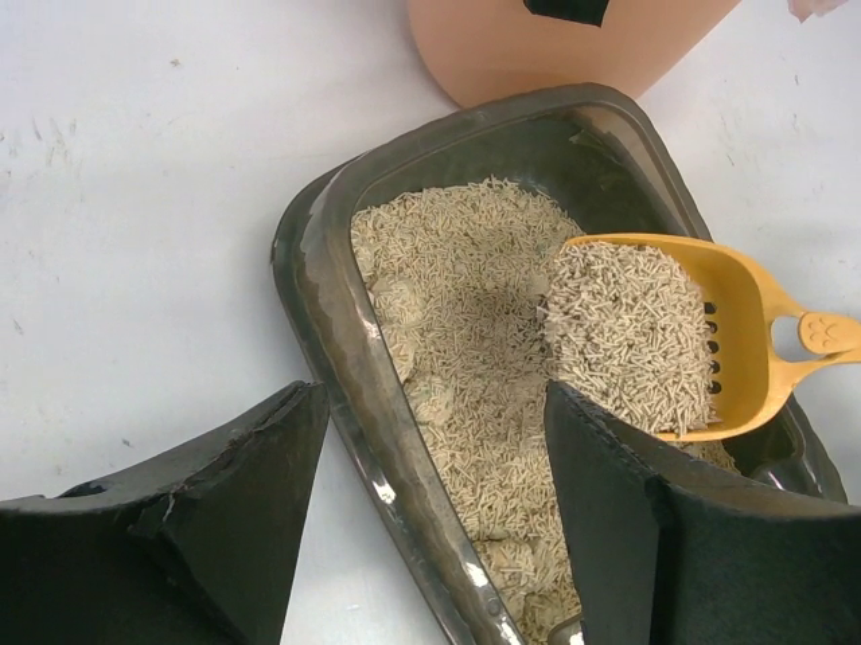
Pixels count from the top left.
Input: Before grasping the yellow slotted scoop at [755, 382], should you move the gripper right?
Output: Yep.
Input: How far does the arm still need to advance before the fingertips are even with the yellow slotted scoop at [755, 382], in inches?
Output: About 2.4 inches.
